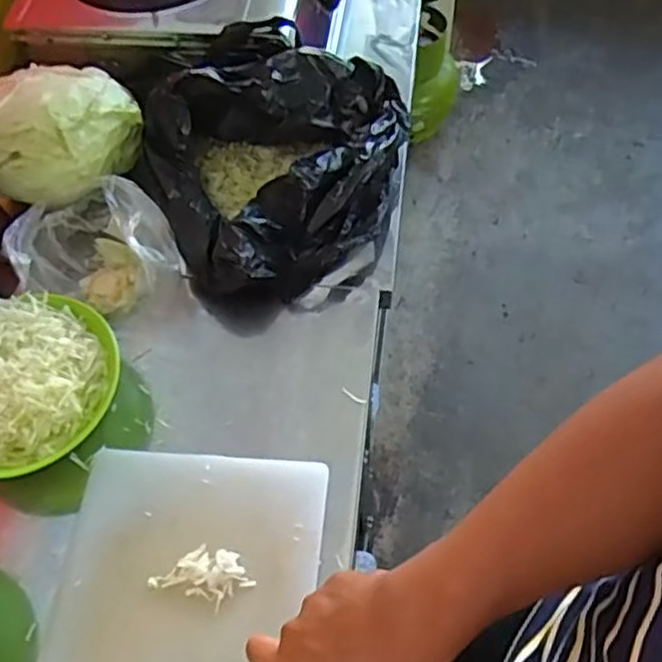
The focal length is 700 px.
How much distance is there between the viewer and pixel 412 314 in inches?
61.99

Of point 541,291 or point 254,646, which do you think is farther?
point 541,291

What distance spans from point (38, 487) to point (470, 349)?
3.472 ft

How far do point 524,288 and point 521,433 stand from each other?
34.3 cm

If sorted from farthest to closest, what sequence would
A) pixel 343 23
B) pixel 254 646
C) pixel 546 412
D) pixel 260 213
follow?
1. pixel 546 412
2. pixel 343 23
3. pixel 260 213
4. pixel 254 646

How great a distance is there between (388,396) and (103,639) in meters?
0.979

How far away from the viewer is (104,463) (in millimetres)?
614

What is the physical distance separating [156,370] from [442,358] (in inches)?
36.86

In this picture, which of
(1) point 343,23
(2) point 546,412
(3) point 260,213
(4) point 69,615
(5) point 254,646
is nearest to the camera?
(5) point 254,646

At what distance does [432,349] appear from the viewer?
1.521m

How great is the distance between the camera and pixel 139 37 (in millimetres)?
765

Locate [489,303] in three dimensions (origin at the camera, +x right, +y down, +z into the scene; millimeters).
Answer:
(354, -61, 1567)

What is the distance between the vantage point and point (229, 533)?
1.880 feet

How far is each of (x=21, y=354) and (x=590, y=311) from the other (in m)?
1.276

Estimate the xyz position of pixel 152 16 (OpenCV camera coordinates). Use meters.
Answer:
(-0.197, -0.347, 0.775)

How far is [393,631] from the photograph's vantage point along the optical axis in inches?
15.66

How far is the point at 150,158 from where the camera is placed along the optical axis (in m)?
0.698

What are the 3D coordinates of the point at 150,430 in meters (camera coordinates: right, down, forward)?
(-0.164, 0.090, 0.633)

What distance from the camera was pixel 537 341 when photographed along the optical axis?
1.513 m

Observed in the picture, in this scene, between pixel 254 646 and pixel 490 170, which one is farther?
pixel 490 170

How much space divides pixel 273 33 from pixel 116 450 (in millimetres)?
456

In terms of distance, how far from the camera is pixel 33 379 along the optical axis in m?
0.589

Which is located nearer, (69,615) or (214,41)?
(69,615)
